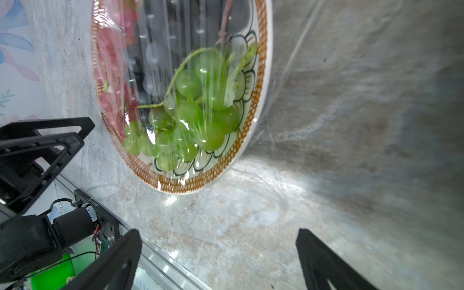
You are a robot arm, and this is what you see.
1. How much further along its pointing direction must the tool tip go to reach the level of the plastic wrap at x=182, y=56? Round it. Answer in a sentence.
The along-axis distance from the fingertips to the plastic wrap at x=182, y=56 works out to 6 centimetres.
2. sideways move needed to align with the plastic wrap at x=182, y=56? Round it. Answer in a sentence.
Seen from the wrist camera, the plastic wrap at x=182, y=56 is offset from the fingertips by 3 centimetres to the left.
3. In the end effector frame, what up/down move lines me up with the plastic wrap at x=182, y=56? Round it. Answer in a sentence.
To bring the jaws onto the plastic wrap at x=182, y=56 vertically in the wrist view, the gripper should travel 9 centimetres up.
